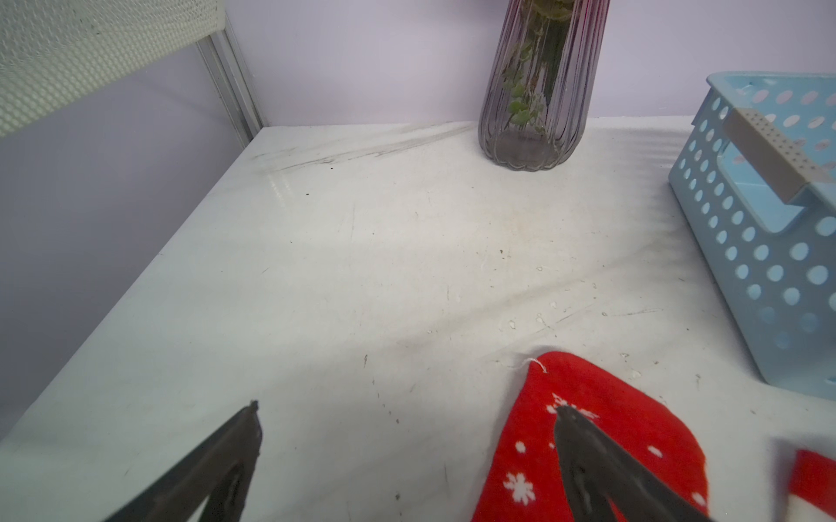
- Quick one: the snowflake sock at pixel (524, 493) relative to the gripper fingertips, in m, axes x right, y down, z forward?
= (0.051, 0.050, 0.038)
